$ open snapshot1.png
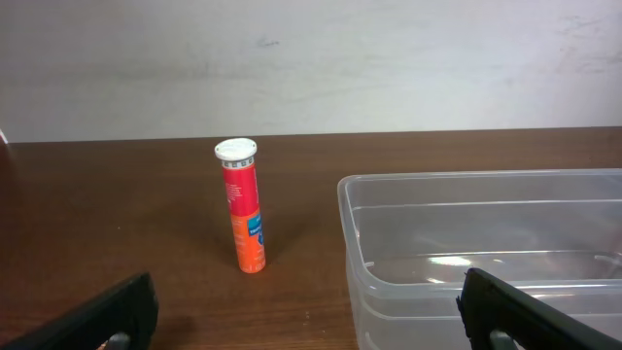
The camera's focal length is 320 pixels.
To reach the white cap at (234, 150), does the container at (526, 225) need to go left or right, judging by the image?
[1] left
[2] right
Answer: 1
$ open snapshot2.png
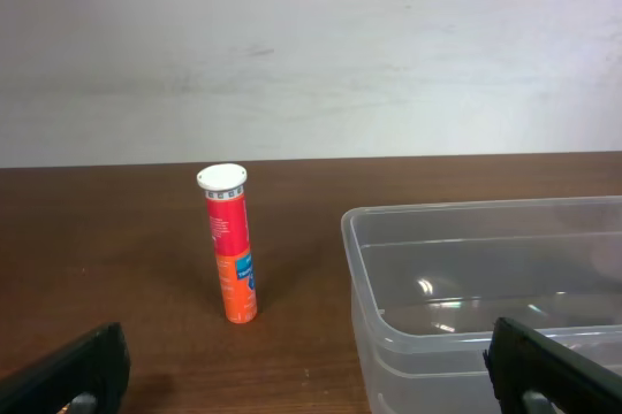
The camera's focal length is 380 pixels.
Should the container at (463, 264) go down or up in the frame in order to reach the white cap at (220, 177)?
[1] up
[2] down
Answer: 1
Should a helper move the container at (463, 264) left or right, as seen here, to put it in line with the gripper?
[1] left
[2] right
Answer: 1
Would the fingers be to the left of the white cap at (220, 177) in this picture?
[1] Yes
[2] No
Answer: 2
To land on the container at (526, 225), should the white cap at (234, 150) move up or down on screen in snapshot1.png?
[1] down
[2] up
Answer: 1
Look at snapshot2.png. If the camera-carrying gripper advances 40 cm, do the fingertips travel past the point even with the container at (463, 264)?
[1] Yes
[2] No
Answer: 1
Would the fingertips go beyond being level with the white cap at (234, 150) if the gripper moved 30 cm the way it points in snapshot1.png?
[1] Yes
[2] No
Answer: 1
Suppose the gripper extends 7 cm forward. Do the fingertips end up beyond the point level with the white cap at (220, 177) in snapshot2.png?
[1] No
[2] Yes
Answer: 1
